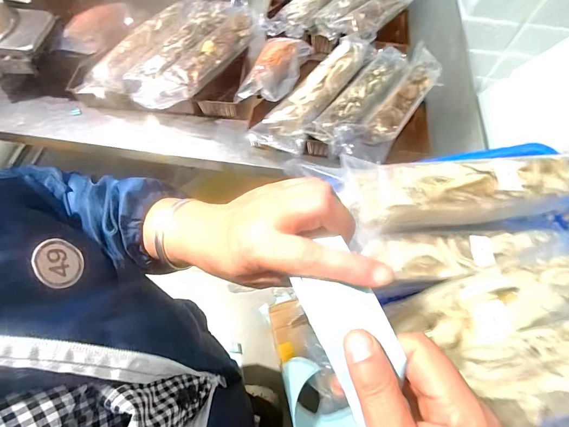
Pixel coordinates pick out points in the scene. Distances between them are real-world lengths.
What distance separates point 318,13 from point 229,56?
0.322 meters

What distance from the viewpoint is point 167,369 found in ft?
0.674

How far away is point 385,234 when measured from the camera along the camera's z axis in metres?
0.404

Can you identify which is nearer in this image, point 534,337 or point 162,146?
point 534,337

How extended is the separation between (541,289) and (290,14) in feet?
3.088

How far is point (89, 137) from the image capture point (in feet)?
2.863

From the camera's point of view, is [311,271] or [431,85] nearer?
[311,271]

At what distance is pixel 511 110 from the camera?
3.328 feet

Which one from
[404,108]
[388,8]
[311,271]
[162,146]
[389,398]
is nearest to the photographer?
[389,398]

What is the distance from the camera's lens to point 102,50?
2.893 ft

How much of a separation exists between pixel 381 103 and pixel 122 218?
671mm

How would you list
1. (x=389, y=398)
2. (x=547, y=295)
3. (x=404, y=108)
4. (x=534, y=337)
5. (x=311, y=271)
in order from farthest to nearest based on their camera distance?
1. (x=404, y=108)
2. (x=547, y=295)
3. (x=534, y=337)
4. (x=311, y=271)
5. (x=389, y=398)

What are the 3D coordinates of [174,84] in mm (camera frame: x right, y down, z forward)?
(-274, -321, 800)

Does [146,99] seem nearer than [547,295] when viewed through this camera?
No

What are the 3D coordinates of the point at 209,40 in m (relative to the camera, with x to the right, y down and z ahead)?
(-0.199, -0.458, 0.850)

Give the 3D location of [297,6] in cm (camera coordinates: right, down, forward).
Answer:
(3.9, -61.5, 95.2)

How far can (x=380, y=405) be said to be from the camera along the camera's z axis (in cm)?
15.7

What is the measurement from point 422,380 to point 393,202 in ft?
0.742

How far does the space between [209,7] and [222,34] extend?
13.1 cm

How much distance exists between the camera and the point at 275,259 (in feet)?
0.664

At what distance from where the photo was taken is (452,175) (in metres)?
0.387

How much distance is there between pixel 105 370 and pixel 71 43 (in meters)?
1.000

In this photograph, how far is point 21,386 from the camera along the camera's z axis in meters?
0.146
